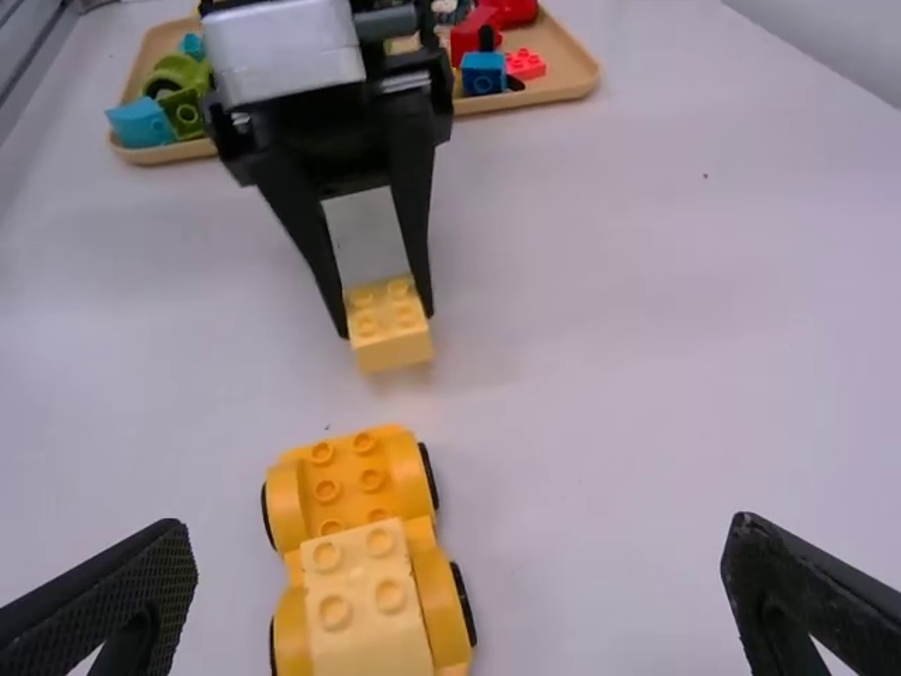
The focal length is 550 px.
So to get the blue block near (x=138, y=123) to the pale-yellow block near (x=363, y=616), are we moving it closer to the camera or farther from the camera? Closer.
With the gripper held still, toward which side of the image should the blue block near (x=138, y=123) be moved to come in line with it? Right.
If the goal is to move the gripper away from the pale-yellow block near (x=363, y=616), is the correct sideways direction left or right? Right.
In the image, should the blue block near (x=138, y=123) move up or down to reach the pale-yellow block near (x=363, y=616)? Down.
